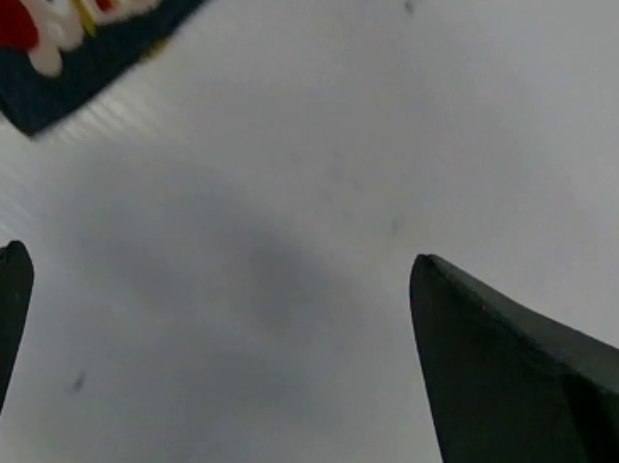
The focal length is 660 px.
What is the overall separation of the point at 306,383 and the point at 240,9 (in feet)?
0.520

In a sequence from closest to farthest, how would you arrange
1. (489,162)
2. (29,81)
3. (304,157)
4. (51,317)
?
(29,81), (51,317), (304,157), (489,162)

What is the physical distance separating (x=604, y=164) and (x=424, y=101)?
0.322ft

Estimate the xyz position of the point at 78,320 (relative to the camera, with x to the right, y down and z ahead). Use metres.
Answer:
(-0.090, 0.035, 0.253)

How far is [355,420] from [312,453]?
0.92 inches

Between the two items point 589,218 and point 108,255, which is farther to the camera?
point 589,218

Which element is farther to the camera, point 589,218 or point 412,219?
point 589,218

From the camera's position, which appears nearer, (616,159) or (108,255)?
(108,255)

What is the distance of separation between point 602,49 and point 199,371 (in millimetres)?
235

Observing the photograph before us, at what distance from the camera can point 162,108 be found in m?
0.254

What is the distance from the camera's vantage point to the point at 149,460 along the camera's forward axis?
0.270m

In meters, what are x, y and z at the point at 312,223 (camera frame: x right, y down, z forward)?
(0.001, -0.004, 0.280)

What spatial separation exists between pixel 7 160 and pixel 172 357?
0.333 feet

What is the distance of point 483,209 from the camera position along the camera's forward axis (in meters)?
0.305

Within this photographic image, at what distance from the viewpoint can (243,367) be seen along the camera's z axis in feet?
0.911

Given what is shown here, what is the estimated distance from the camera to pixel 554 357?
0.302 feet

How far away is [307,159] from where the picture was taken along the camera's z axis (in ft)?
0.903

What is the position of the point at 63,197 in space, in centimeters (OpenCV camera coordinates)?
(-9.5, -1.3, 24.6)

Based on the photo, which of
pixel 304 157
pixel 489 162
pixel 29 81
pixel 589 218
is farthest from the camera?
pixel 589 218

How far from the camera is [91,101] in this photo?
0.801ft

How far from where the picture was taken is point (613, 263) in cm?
33.1

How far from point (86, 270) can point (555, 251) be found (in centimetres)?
21.2

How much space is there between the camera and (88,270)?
252 mm
